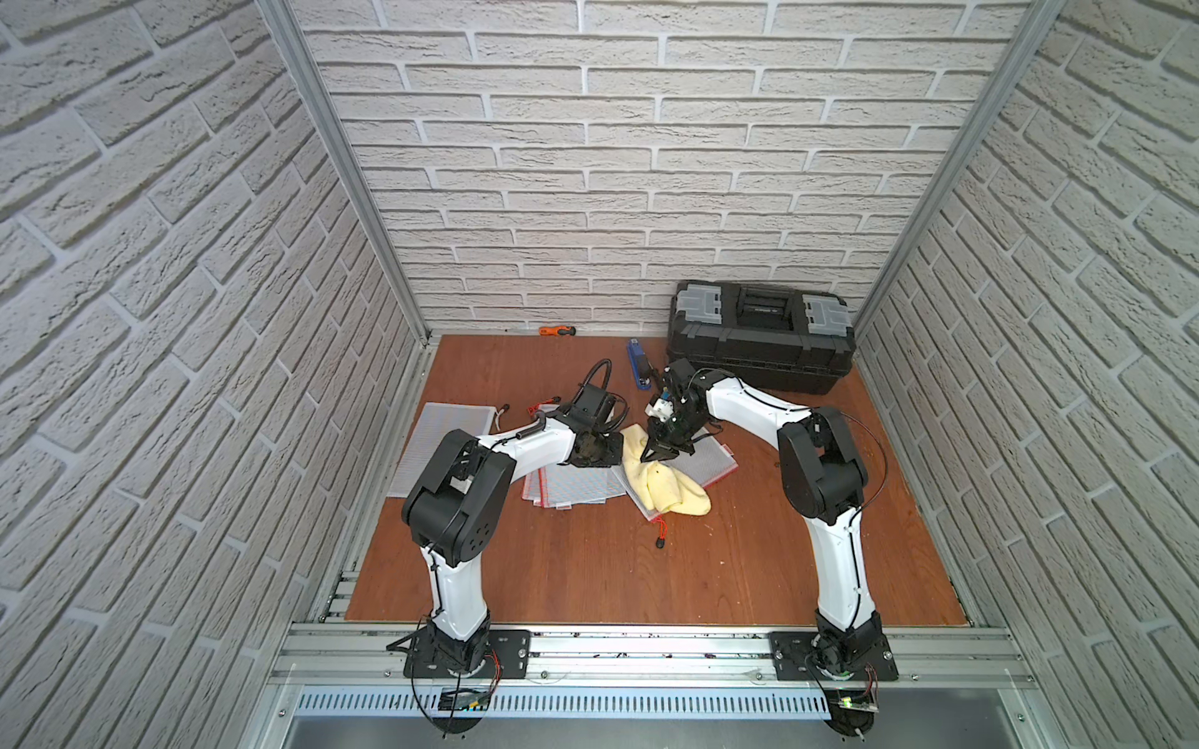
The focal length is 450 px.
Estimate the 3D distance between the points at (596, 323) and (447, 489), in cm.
78.8
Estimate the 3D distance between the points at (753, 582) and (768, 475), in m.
0.23
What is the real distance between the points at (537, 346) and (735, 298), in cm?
52.3
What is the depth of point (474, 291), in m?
1.17
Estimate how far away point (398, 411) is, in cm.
112.6
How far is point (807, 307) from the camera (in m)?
1.04
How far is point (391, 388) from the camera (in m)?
1.12
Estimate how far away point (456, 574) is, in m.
0.54
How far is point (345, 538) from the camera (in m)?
0.93
